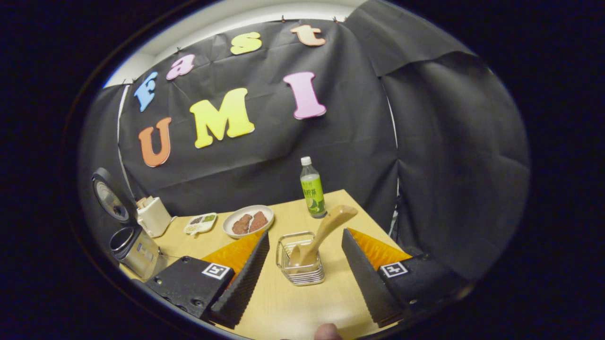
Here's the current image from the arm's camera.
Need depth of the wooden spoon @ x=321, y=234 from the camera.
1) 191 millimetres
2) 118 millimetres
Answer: 1)
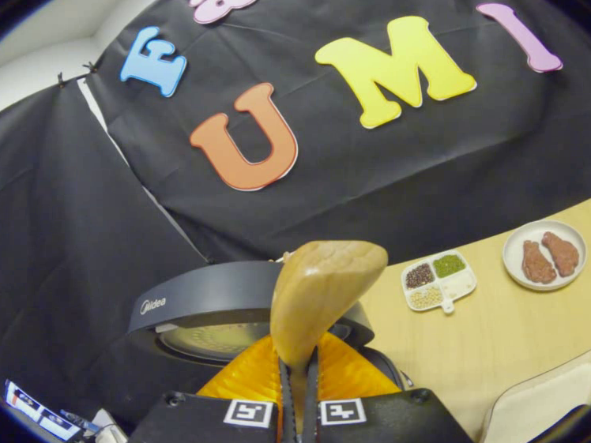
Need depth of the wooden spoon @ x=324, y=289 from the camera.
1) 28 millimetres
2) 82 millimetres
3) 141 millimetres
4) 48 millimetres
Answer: 2)
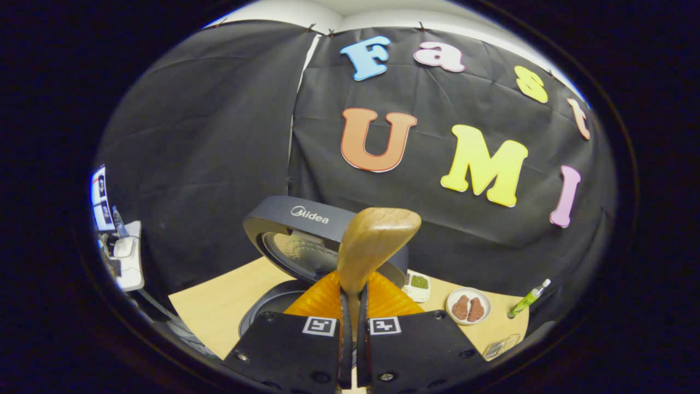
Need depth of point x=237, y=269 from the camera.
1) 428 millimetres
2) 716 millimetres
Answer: 1)
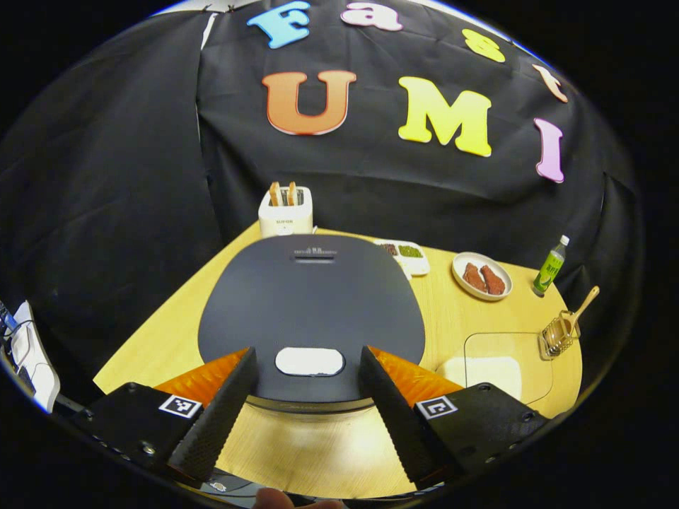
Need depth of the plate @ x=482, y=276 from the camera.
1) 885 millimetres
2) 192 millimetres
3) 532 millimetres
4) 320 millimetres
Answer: 3)
